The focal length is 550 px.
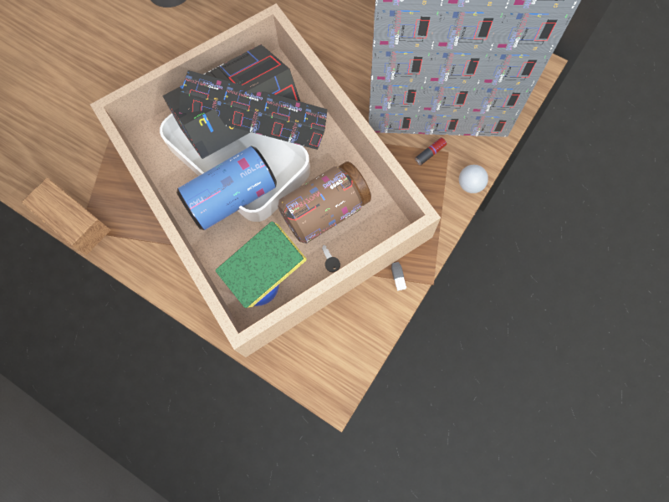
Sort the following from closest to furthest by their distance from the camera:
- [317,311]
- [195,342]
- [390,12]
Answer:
[390,12] → [317,311] → [195,342]

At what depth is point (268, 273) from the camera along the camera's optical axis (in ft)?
2.161

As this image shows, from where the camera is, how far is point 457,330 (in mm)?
1374

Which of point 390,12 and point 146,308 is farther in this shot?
point 146,308

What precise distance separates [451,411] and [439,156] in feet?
2.439

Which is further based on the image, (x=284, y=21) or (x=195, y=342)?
(x=195, y=342)

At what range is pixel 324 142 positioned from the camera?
31.84 inches

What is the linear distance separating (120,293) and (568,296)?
1.147 metres

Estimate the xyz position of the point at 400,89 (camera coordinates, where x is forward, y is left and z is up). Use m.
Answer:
(0.709, -0.086, 0.208)

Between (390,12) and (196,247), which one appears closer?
(390,12)

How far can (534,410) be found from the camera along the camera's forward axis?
1310mm

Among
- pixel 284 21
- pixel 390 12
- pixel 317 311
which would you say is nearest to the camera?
pixel 390 12

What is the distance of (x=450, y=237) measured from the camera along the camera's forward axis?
30.10 inches

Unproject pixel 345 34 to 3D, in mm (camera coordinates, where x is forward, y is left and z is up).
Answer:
(872, -18, 342)

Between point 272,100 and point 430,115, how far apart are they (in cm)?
21.9

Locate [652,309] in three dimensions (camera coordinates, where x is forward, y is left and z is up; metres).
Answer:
(1.375, -0.794, -0.147)

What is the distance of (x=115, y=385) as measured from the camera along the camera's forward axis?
1.357 metres

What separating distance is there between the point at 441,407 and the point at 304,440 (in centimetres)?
33.6

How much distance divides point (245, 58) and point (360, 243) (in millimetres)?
305

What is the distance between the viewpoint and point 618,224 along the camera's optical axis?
1445 mm

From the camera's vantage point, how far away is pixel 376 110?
75.9cm

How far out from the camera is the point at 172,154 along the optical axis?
0.810m

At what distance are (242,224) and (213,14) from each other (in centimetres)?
37.1
